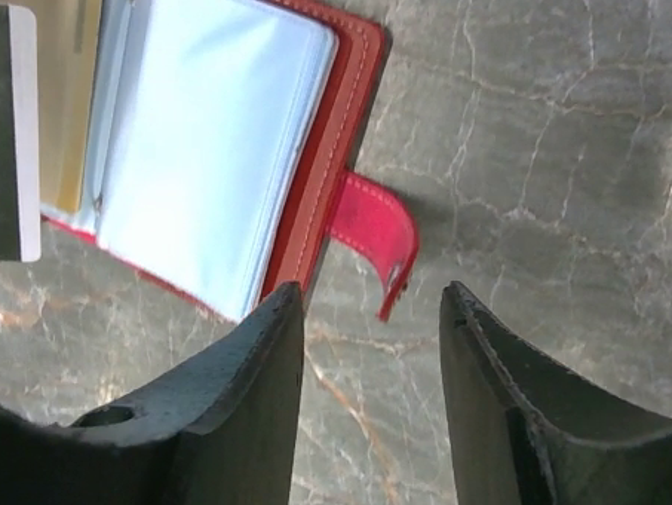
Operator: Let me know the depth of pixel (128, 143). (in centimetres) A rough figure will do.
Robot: 21 cm or so.
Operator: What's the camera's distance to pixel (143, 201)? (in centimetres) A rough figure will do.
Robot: About 21 cm.
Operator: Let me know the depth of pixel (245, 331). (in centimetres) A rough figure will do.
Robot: Maybe 11 cm.
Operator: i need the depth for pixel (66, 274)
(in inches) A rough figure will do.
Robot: About 10 in.
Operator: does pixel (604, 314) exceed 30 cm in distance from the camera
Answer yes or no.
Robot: No.
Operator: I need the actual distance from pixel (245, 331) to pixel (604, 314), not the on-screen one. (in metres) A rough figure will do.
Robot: ~0.11 m
